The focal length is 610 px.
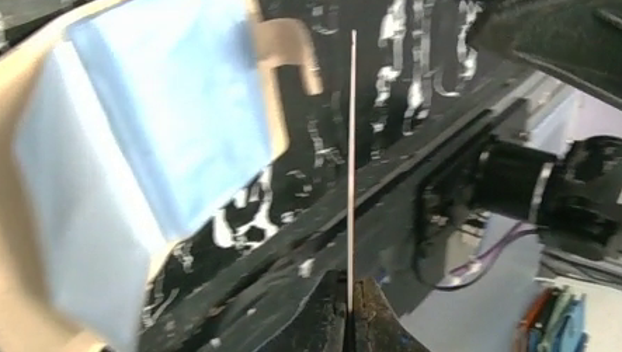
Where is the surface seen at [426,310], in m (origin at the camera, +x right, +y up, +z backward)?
(0.100, -0.117, -0.513)

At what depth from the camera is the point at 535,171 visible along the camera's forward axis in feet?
1.537

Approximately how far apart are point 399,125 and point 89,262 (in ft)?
0.791

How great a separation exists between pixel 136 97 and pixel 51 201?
4.9 centimetres

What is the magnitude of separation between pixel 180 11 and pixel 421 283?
1.069 ft

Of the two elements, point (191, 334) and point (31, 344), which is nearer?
point (31, 344)

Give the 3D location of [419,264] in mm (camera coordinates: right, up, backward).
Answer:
(86, -70, -470)

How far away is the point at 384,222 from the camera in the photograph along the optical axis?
41.7 cm

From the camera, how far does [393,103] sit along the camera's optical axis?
1.263 ft

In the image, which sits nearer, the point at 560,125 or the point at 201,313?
the point at 201,313

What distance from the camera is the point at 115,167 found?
8.75 inches

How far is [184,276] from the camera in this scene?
0.910 ft

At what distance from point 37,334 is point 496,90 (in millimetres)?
421

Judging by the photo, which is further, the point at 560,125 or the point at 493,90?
the point at 560,125

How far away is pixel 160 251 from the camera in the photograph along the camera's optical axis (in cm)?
25.0

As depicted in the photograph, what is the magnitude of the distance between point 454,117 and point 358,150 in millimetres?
127

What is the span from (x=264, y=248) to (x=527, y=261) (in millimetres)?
523

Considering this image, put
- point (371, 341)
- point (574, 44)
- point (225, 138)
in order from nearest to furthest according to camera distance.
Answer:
1. point (371, 341)
2. point (574, 44)
3. point (225, 138)

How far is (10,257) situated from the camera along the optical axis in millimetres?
190

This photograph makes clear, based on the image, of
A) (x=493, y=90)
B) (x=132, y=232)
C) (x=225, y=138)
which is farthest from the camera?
(x=493, y=90)

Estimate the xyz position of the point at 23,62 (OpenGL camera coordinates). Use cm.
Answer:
(-8.4, 3.3, -18.7)

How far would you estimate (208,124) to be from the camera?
0.252 m

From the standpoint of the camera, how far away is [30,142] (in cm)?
19.0
